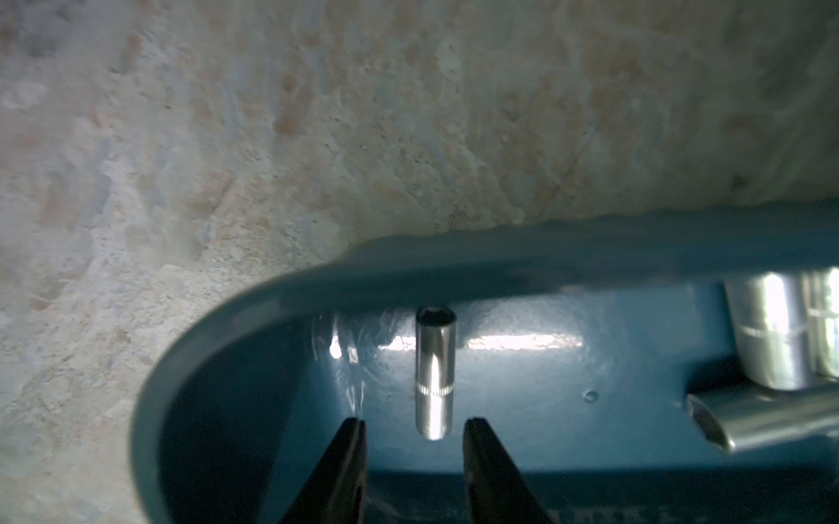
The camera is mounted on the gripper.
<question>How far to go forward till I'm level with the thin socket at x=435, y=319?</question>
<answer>2.6 centimeters</answer>
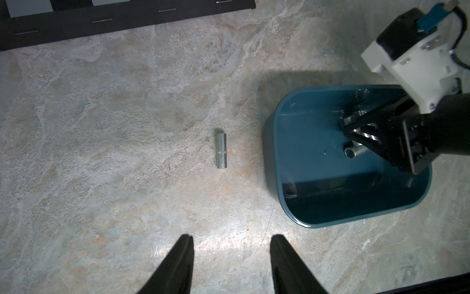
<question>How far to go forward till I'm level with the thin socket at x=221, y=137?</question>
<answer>15.7 centimeters</answer>
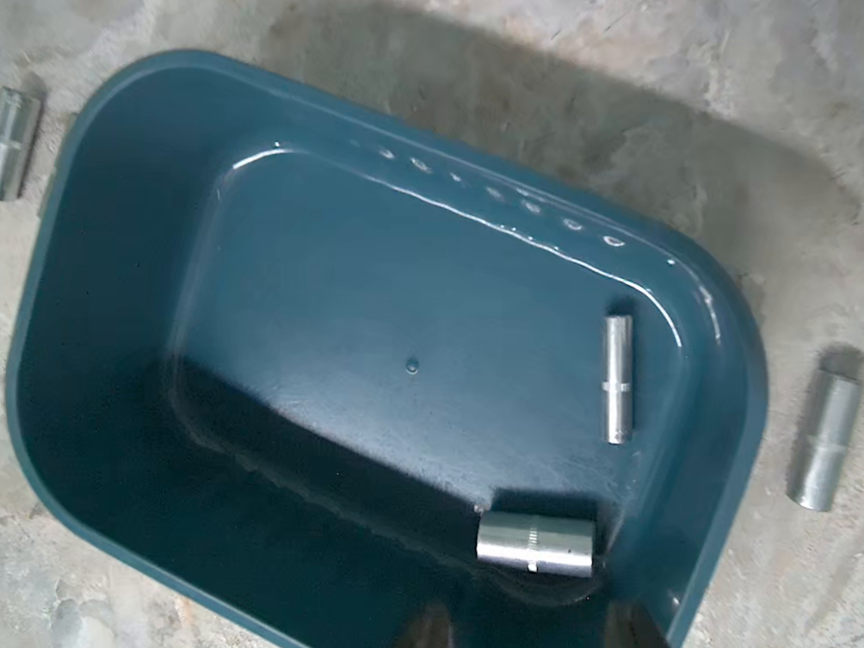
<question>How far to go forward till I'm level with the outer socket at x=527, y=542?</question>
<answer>10.2 centimeters</answer>
